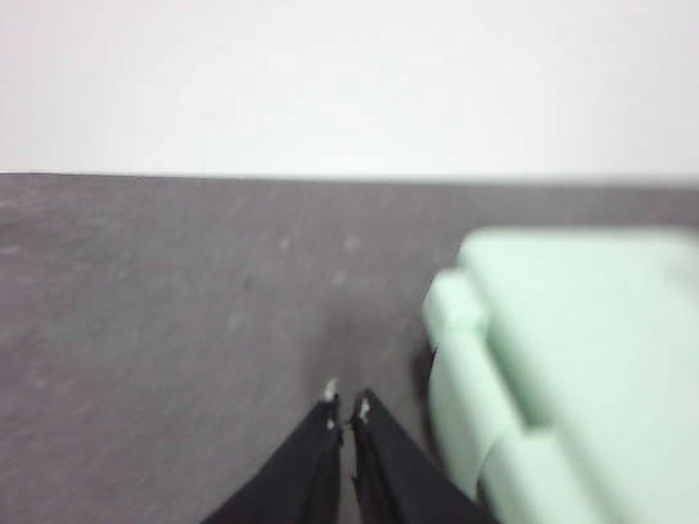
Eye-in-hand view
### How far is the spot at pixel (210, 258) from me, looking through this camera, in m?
0.508 meters

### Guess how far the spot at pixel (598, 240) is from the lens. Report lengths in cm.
36.0 centimeters

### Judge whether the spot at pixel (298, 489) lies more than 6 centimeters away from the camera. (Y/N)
Y

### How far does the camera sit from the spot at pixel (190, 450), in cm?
30.4 centimeters

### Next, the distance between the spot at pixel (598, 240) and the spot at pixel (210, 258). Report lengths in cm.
31.2 centimeters

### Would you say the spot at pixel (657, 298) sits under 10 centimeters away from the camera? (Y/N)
N

